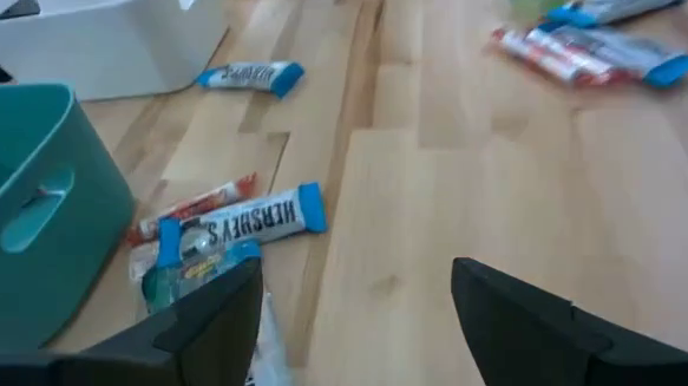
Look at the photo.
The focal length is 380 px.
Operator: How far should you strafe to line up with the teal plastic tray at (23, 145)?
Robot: 21.6cm left
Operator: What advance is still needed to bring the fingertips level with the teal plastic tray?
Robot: 15.8cm
